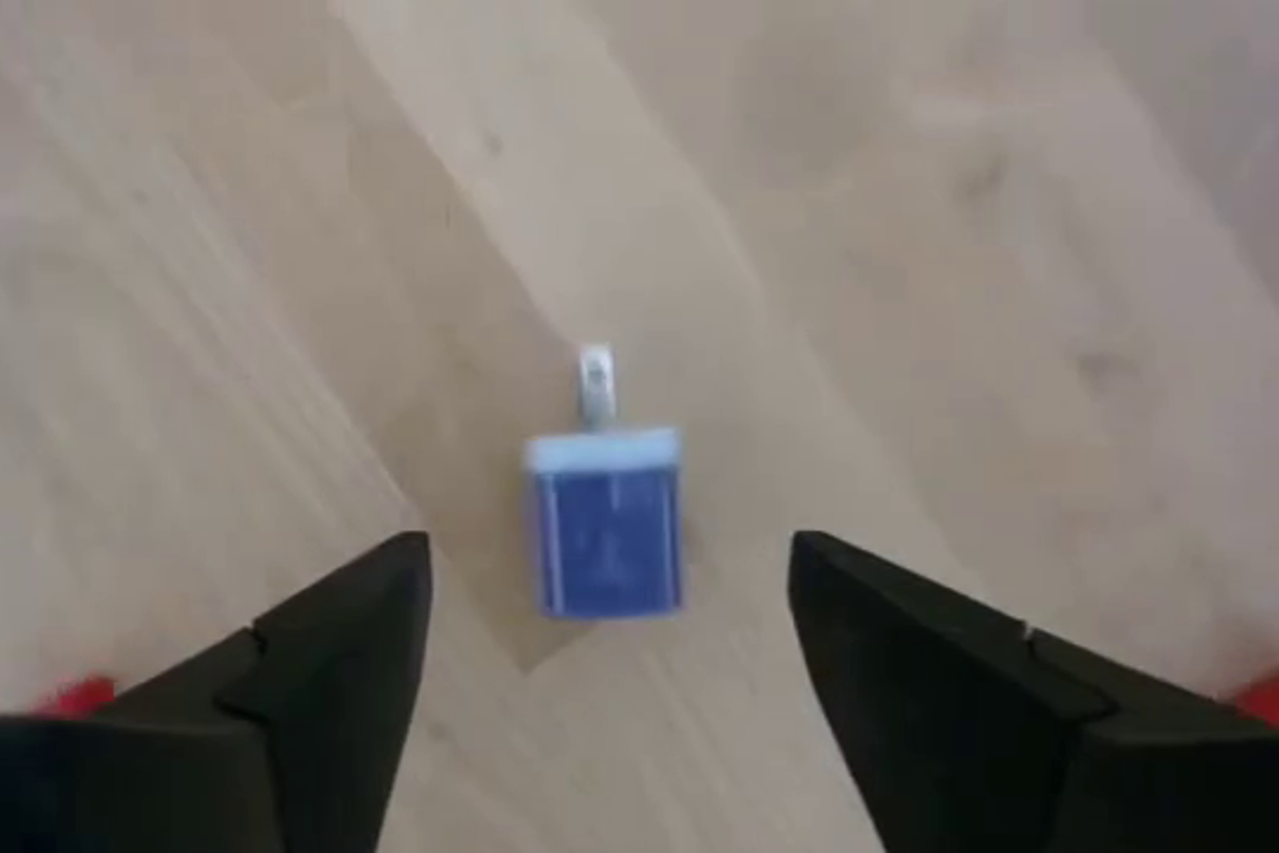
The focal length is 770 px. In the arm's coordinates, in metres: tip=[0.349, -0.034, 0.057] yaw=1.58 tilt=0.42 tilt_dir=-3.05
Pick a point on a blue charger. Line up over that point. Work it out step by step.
Blue charger: pixel (605, 522)
Spot straight below the gripper: (597, 541)
Offset right in the picture ≈ 0.001 m
Offset up in the picture ≈ 0.003 m
Picture right, in the arm's axes = (cos(yaw), sin(yaw)) = (cos(1.58), sin(1.58)) = (-0.009, 1.000)
Picture up, in the arm's axes = (-sin(yaw), cos(yaw)) = (-1.000, -0.009)
Move = offset right * picture right + offset up * picture up = 0.001 * (-0.009, 1.000) + 0.003 * (-1.000, -0.009) = (-0.003, 0.001) m
New position = tip + move = (0.349, -0.034) + (-0.003, 0.001) = (0.346, -0.033) m
Distance to move = sqrt((-0.003)^2 + 0.001^2) = 0.003 m
Already lined up (within 0.02 m)? 0.003 < 0.02, so yes
